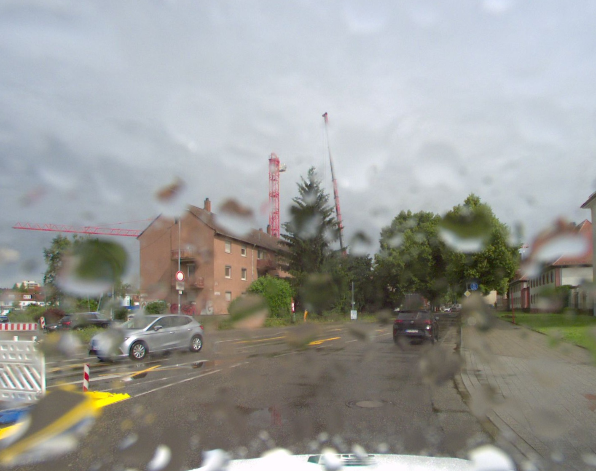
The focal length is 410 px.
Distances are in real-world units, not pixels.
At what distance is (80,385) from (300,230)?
4308cm

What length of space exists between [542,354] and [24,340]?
13.4 meters

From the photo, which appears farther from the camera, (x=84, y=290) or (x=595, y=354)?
(x=84, y=290)

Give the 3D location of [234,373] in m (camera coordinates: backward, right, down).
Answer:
(-9.55, -1.49, 3.24)

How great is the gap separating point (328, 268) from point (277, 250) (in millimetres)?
7514

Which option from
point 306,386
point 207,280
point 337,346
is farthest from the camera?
point 207,280

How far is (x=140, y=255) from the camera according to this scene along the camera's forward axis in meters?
46.3

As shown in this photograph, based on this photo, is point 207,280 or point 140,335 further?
point 207,280

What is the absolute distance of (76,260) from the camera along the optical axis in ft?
206

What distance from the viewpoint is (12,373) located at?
260 inches

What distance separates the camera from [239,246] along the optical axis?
4775cm

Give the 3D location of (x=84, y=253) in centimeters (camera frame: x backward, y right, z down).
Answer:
(-6438, -3157, 305)

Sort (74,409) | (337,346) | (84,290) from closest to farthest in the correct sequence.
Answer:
(74,409) → (337,346) → (84,290)

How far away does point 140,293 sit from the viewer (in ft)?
146

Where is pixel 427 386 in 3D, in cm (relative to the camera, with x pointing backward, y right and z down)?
(-768, 260, 297)

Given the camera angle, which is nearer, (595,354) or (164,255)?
(595,354)

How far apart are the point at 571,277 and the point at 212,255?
160 ft

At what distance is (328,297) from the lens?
1848 inches

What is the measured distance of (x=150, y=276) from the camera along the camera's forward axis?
4529cm

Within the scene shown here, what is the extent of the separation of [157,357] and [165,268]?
32607mm

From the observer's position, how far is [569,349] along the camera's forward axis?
42.6 feet

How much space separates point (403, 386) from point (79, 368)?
6.00 metres

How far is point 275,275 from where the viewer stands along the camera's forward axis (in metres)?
55.8
